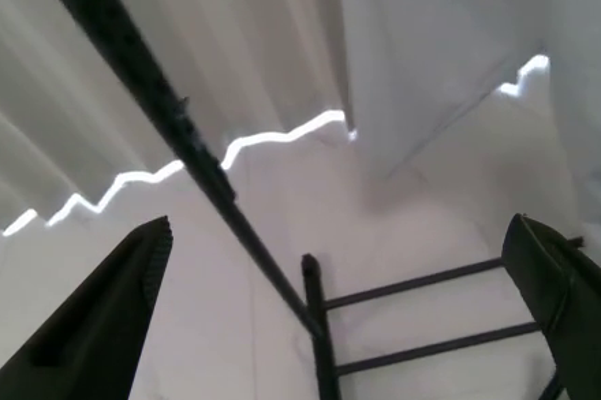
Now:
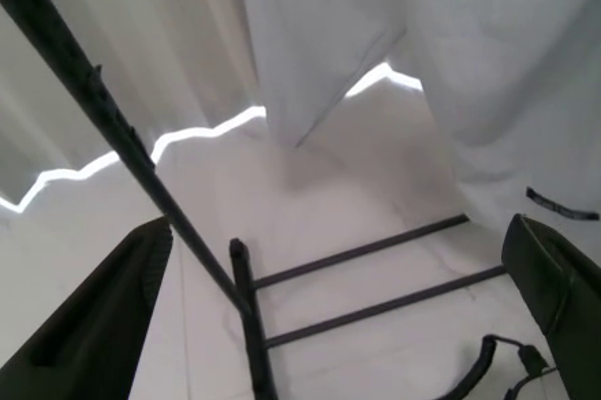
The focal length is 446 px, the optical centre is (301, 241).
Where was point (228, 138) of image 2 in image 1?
[302, 143]
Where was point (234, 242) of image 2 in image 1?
[306, 258]
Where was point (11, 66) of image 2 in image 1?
[95, 73]
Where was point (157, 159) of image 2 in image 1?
[229, 164]
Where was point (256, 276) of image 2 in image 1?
[328, 296]
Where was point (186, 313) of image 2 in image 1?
[255, 329]
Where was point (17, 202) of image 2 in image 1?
[95, 202]
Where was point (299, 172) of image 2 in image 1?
[377, 184]
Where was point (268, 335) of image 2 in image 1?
[339, 361]
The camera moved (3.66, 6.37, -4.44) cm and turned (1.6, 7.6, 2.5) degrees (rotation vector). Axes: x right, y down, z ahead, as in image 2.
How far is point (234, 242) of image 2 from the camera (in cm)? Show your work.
Match in image 1: (306, 258)
Lens distortion: small
Corrected for the turn = (306, 258) rotated by (-1.6, -7.6, -2.5) degrees = (248, 272)
Shift in y = 272 - 242 = 30 px
Pixels from centre = 272 - 241 = 31 px
Depth = (focal length * move down - pixels from centre * move ahead) / shift = (446 * 6.37 - 31 * (-4.44)) / 30 = (2841.02 - (-137.64)) / 30 = 2978.66 / 30 = 99.3 cm
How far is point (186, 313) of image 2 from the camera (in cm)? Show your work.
Match in image 1: (255, 329)
Lens distortion: small
Corrected for the turn = (255, 329) rotated by (-1.6, -7.6, -2.5) degrees = (198, 347)
Shift in y = 347 - 313 = 34 px
Pixels from centre = 347 - 241 = 106 px
Depth = (focal length * move down - pixels from centre * move ahead) / shift = (446 * 6.37 - 106 * (-4.44)) / 34 = (2841.02 - (-470.64)) / 34 = 3311.66 / 34 = 97.4 cm
